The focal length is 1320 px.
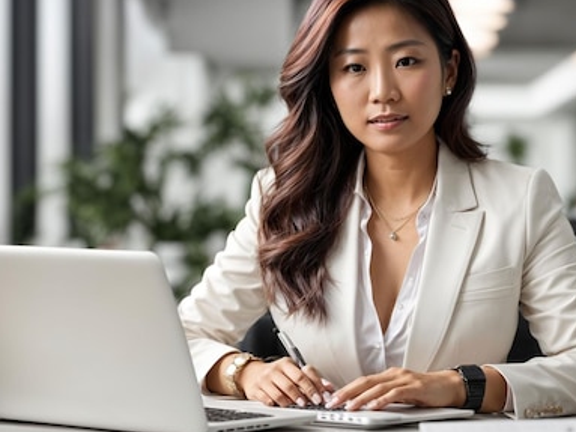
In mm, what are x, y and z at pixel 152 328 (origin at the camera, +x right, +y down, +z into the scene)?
(-177, 147, 1724)

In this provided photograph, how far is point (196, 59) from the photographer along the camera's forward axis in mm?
12793

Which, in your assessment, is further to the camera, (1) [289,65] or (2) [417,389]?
(1) [289,65]

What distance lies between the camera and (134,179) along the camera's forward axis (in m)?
8.11

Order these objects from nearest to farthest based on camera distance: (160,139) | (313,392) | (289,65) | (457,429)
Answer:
(457,429) → (313,392) → (289,65) → (160,139)

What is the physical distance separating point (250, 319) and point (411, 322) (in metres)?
0.36

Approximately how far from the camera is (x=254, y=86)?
32.5ft

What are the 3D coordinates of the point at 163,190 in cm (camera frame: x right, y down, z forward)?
(-79, -16, 838)

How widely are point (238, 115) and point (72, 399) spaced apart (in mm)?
7625

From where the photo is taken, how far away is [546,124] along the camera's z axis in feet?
78.3

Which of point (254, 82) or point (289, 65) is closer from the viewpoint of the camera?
point (289, 65)

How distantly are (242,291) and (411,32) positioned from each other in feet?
1.88

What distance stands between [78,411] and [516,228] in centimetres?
87

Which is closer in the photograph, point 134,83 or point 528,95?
point 134,83

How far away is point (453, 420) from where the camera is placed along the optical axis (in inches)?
78.0

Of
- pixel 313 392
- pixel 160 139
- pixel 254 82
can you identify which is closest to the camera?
pixel 313 392

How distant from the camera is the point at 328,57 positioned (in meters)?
2.40

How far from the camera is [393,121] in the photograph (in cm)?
231

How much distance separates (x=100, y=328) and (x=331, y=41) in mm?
830

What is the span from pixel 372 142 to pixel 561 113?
2127 centimetres

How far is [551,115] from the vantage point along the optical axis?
23.1 m

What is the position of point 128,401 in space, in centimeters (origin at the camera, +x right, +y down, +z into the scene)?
(-22, 25, 179)

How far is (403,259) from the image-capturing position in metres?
2.44
